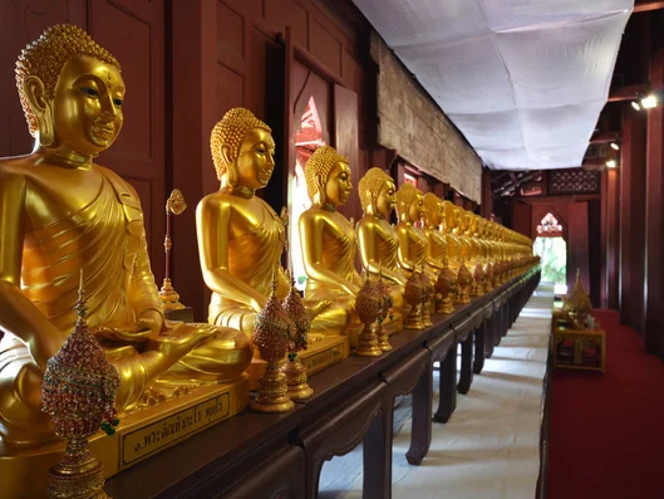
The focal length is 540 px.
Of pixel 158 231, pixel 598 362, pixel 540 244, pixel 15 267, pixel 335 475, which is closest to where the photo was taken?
pixel 15 267

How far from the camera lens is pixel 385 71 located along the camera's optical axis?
20.7ft

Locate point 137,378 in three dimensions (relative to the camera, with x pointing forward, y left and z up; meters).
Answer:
(1.15, 0.41, -0.27)

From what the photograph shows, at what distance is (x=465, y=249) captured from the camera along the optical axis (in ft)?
18.0

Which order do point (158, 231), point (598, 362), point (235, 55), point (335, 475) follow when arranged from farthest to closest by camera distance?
point (598, 362) → point (235, 55) → point (158, 231) → point (335, 475)

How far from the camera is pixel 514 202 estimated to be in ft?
63.4

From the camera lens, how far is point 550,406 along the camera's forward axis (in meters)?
4.56

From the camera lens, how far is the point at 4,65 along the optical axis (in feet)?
6.97

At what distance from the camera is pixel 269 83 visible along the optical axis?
4142 millimetres

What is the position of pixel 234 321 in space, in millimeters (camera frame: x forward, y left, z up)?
(1843, 332, -243)

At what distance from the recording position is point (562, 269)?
19289mm

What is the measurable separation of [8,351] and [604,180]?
16.8 metres

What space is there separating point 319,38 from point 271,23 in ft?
3.15

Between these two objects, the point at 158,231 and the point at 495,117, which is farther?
the point at 495,117

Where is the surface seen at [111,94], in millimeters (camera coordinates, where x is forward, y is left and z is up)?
(1336, 542, 379)

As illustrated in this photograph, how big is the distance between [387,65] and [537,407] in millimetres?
4388

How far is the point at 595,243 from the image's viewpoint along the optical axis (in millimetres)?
18189

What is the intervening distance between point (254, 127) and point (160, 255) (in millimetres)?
1218

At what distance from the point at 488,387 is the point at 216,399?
3020 millimetres

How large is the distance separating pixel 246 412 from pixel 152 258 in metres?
1.75

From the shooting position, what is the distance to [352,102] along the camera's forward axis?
5.43 m

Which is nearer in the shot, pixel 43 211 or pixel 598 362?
pixel 43 211

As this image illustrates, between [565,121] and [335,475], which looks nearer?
[335,475]
